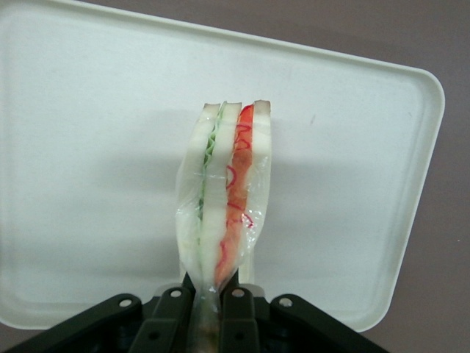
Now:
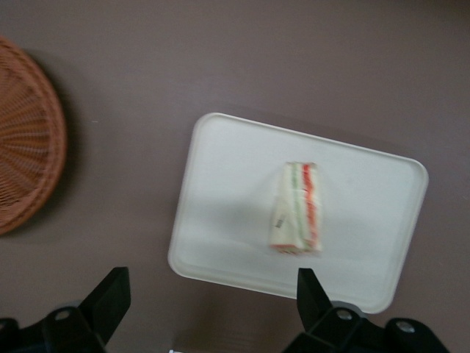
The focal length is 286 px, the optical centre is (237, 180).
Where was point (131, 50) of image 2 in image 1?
out of view
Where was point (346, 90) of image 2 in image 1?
out of view
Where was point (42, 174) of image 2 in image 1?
out of view
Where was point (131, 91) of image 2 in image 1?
out of view
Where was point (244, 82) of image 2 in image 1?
out of view
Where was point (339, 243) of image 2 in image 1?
[302, 230]
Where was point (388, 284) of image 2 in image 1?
[382, 281]
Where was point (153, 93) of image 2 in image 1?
out of view
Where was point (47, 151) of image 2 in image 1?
out of view
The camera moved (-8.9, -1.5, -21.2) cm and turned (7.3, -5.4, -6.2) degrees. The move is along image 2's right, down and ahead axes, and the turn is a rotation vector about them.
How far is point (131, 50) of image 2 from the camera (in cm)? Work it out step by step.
In image 1: out of view, so can't triangulate
Depth by eye ≈ 42.8 cm
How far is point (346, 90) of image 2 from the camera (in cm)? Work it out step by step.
In image 1: out of view, so can't triangulate
Depth by eye ≈ 44.6 cm
